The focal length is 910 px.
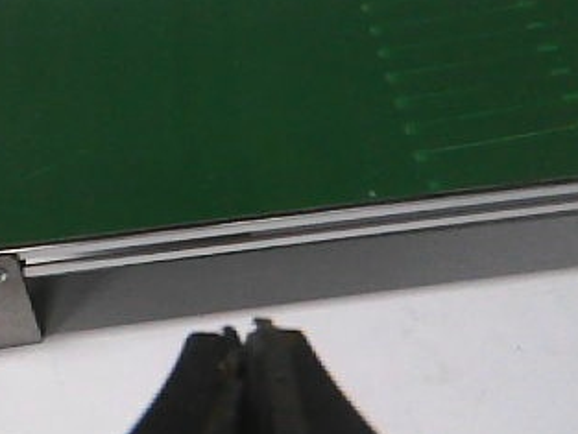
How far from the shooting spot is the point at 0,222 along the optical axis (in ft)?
1.122

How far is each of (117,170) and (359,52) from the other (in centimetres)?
12.3

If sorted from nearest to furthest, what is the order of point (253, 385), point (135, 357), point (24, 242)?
point (253, 385) → point (24, 242) → point (135, 357)

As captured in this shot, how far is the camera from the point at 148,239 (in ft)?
1.136

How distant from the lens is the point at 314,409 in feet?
0.297

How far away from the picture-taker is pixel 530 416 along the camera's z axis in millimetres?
389

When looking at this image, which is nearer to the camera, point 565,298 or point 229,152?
point 229,152

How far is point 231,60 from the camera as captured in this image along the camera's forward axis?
39.9cm

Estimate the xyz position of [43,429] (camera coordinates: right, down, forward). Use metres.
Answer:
(-0.100, 0.087, 0.372)

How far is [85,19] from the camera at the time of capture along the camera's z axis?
0.408 meters

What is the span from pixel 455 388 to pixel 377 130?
4.52 inches

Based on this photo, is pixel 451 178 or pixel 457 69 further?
pixel 457 69

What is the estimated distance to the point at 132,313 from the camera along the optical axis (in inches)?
15.90

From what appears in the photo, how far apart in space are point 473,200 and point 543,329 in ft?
0.273

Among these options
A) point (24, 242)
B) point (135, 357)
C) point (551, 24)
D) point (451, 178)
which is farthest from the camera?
point (551, 24)

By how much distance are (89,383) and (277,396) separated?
307 mm

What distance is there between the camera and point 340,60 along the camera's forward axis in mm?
402

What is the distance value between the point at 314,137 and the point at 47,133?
11.0cm

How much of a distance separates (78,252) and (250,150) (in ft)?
0.263

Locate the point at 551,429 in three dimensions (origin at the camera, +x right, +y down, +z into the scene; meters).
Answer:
(0.108, 0.087, 0.387)

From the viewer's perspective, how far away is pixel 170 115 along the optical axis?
0.378 metres

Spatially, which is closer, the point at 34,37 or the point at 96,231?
the point at 96,231

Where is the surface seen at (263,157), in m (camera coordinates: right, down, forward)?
(-0.011, -0.024, 0.368)
